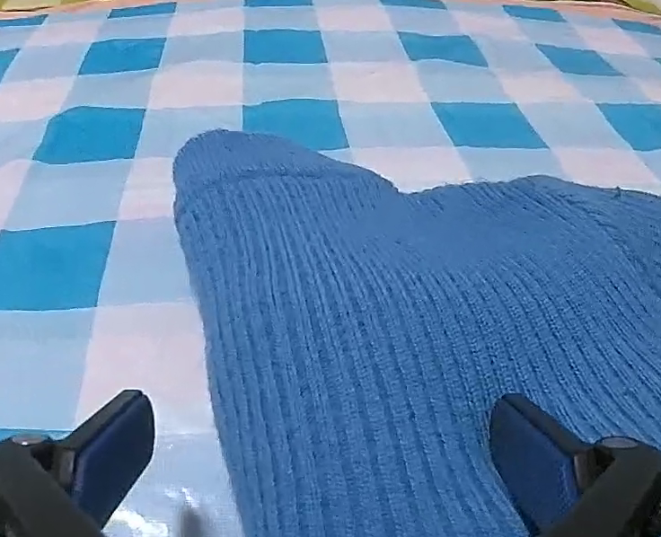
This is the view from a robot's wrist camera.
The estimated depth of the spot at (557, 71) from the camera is 44.0cm.
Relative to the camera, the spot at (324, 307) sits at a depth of 17.8cm.
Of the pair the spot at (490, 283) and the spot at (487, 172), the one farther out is the spot at (487, 172).
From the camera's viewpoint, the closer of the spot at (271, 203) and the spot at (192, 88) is the spot at (271, 203).
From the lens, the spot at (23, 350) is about 22.1cm away.
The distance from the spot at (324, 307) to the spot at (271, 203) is 5.4cm.
